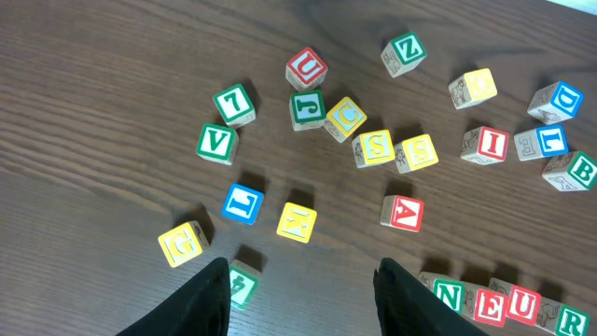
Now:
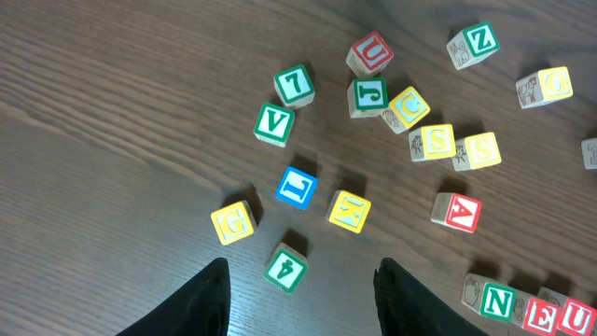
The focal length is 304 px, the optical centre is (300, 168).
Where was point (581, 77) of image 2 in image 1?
[506, 76]
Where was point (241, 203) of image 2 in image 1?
[188, 224]
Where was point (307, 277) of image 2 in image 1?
[262, 292]
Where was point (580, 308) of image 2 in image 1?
[525, 294]
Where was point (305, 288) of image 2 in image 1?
[262, 303]
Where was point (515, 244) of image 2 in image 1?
[463, 238]
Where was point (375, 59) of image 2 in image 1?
[310, 73]
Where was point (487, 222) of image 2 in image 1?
[434, 220]
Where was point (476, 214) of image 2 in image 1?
[419, 213]
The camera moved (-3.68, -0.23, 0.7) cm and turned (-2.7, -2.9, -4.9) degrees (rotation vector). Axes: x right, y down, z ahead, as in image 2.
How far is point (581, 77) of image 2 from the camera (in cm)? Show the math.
Same point in image 1: (506, 76)
Lens distortion: small
Corrected for the turn = (506, 76) rotated by (2.7, 2.9, 4.9) degrees = (541, 76)
Shift in x = 541 - 581 = -40 px
Pixels from centre = 541 - 300 = 241 px
Depth = (focal length * move right - pixels from centre * move ahead) / shift = (304 * (-3.68) - 241 * 0.7) / (-40) = (-1118.72 - 168.7) / (-40) = -1287.42 / (-40) = 32.2 cm
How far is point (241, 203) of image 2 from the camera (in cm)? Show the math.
Same point in image 1: (188, 224)
Lens distortion: small
Corrected for the turn = (188, 224) rotated by (2.7, 2.9, 4.9) degrees = (202, 200)
Shift in x = 202 - 241 = -39 px
Pixels from centre = 202 - 300 = -98 px
Depth = (focal length * move right - pixels from centre * move ahead) / shift = (304 * (-3.68) - (-98) * 0.7) / (-39) = (-1118.72 - (-68.6)) / (-39) = -1050.12 / (-39) = 26.9 cm
